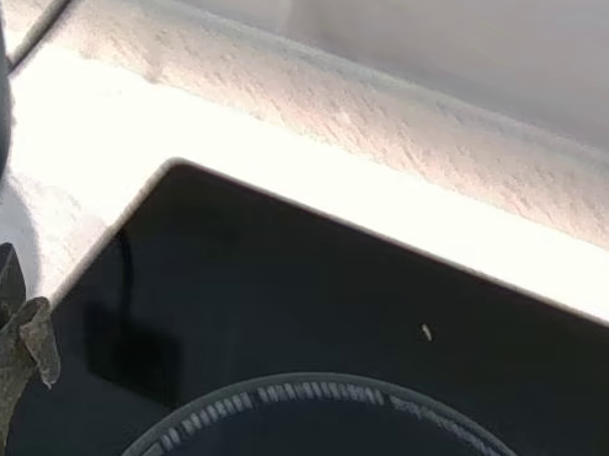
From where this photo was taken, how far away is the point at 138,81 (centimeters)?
43.0 cm, roughly.
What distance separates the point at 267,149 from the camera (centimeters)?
Around 40.9 cm.
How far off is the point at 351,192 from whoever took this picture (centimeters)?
39.8 cm, roughly.
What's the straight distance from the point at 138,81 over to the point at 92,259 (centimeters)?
~13.1 cm
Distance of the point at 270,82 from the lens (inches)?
16.2 in.
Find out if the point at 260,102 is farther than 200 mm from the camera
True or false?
True.
